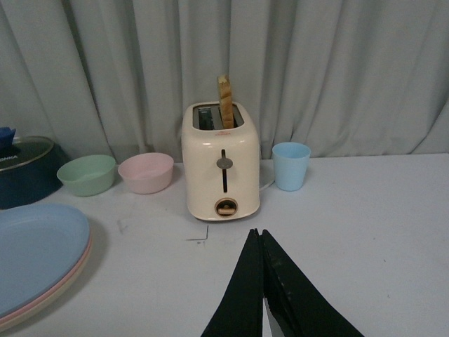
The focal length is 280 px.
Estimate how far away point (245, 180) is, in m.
0.463
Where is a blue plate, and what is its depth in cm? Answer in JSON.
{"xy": [44, 238], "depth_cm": 47.3}
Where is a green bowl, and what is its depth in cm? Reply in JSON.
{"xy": [91, 168], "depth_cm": 65.1}
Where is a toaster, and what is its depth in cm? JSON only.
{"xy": [220, 157], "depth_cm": 43.4}
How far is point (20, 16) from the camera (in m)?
0.500
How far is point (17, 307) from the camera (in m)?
0.322
